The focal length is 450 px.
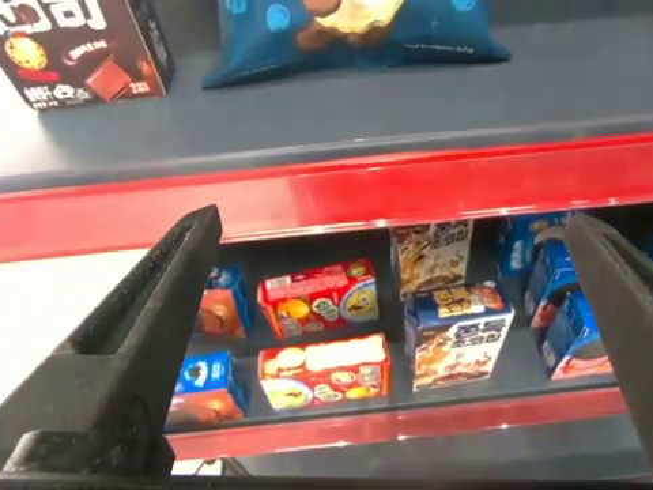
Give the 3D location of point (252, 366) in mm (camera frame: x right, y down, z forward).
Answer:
(-102, 170, 623)

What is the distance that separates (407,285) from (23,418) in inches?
23.70

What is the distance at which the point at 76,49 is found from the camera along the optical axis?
280 millimetres

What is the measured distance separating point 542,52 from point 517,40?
2.4cm

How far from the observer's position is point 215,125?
278 millimetres

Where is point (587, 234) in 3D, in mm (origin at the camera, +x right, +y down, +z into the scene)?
(65, -3, 106)

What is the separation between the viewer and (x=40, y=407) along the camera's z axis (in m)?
0.07

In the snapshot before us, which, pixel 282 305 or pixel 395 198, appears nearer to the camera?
pixel 395 198

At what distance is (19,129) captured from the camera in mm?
300

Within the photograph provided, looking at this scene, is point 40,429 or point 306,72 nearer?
point 40,429

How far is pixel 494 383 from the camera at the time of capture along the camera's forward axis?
57.4cm

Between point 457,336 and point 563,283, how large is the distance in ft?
0.57

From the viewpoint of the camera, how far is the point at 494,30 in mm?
330

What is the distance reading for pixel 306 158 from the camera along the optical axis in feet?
0.83

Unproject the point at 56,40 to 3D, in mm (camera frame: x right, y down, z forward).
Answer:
(-160, -122, 275)

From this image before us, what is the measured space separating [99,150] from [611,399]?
652 mm

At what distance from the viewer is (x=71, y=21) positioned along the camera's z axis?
0.27 meters

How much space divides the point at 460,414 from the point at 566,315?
18.9cm

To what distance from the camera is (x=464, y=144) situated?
0.25 metres

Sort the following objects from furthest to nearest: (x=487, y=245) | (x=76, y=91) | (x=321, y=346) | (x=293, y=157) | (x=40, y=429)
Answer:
(x=487, y=245), (x=321, y=346), (x=76, y=91), (x=293, y=157), (x=40, y=429)

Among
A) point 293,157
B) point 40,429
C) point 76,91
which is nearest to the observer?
point 40,429

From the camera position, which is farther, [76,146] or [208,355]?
[208,355]

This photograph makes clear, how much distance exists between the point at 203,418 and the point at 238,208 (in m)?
0.40
